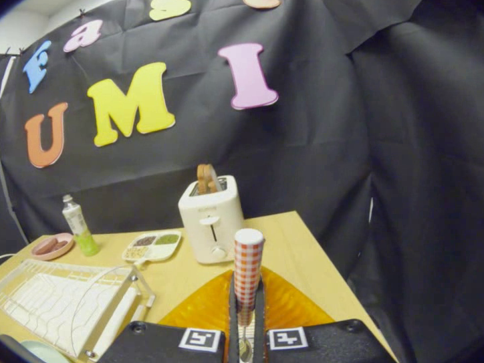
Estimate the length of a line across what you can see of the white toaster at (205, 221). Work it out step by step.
True span ≈ 12.4 cm
Opposite edges: (183, 226), (242, 214)
Span in the image = √((242 - 183)² + (226 - 214)²) = 60 px
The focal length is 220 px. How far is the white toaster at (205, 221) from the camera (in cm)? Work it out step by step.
Distance = focal length · true span / span in the image = 220 · 12.4 / 60 = 45.5 cm
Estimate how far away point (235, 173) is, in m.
0.777
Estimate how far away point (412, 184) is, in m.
0.538
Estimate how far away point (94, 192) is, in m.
0.714
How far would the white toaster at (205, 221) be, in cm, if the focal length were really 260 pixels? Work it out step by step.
Distance = focal length · true span / span in the image = 260 · 12.4 / 60 = 53.7 cm
